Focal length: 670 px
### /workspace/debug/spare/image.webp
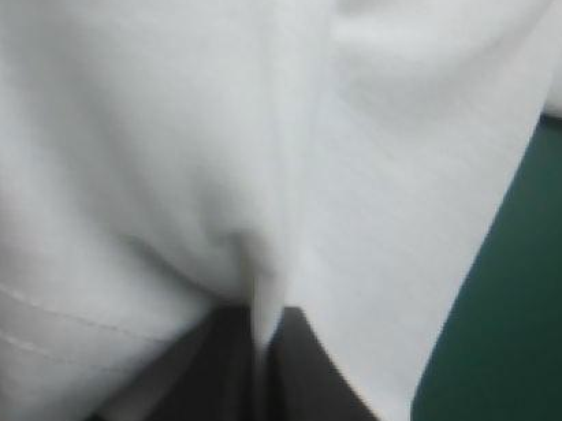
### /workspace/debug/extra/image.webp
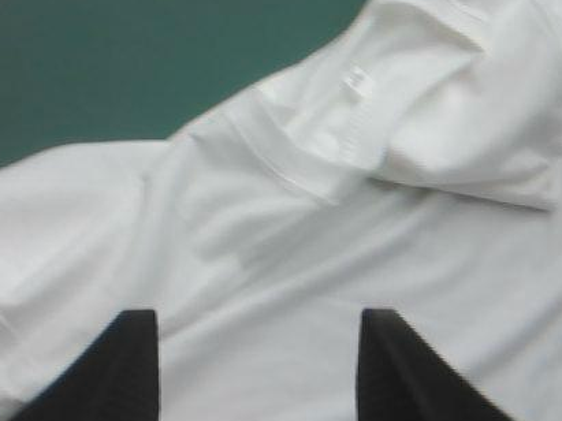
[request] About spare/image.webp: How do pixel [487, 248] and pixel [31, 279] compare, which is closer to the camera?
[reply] pixel [31, 279]
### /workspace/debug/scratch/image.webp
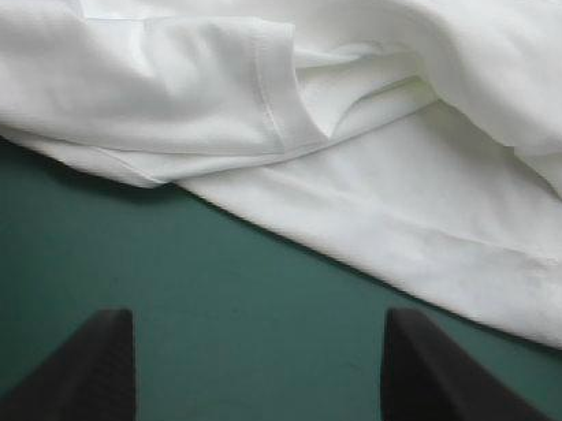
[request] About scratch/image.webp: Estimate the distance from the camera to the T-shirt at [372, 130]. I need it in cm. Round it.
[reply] about 38 cm
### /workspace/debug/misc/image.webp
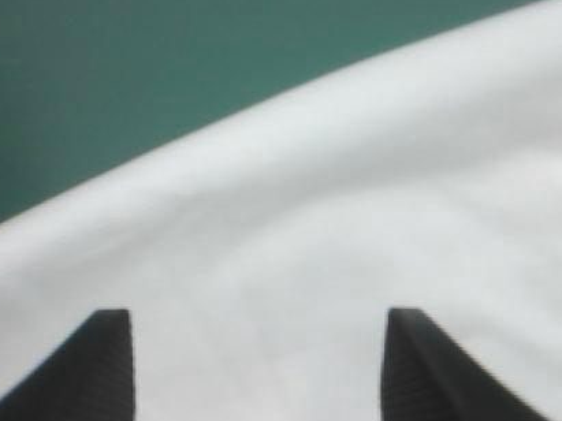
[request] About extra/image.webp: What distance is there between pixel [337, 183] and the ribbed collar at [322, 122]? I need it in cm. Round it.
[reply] about 4 cm
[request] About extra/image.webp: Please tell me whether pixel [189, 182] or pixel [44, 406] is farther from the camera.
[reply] pixel [189, 182]
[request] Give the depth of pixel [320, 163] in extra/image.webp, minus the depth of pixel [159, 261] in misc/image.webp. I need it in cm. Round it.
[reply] 16 cm
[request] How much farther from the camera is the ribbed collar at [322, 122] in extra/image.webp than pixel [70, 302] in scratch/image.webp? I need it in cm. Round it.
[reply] 7 cm
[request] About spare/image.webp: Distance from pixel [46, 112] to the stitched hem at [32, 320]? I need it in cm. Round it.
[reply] about 3 cm
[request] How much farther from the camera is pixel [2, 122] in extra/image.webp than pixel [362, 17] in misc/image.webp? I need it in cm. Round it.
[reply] 11 cm
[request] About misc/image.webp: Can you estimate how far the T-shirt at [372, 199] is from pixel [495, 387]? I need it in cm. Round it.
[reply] about 15 cm
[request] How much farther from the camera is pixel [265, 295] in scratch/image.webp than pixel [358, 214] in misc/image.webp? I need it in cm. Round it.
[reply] 9 cm
